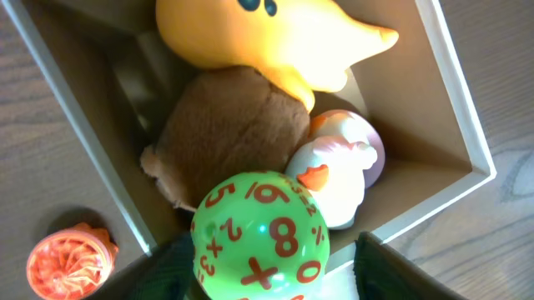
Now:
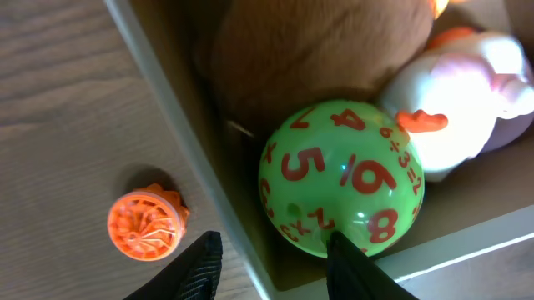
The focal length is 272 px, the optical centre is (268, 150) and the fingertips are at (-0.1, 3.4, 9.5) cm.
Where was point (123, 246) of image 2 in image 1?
[43, 289]
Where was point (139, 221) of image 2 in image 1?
[65, 260]
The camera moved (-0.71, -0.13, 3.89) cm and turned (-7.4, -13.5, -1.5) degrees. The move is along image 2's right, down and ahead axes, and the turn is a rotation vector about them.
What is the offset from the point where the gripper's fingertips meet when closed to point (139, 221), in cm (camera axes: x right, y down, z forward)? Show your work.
Same point in image 1: (65, 260)
Lens distortion: small, but the point shifts too little to triangulate reliably
Estimated depth ≈ 18.4 cm
Right of the camera = (x − centre x) × depth / focal length = (139 − 268) × 18.4 / 272 = -8.7 cm
Down from the camera = (y − centre y) × depth / focal length = (221 − 150) × 18.4 / 272 = 4.8 cm
Offset = (right, down, depth) − fingertips = (-8.7, 4.8, 18.4) − (-0.1, 3.4, 9.5) = (-8.6, 1.4, 8.9) cm
If I closed now, would that point be between the fingertips? no
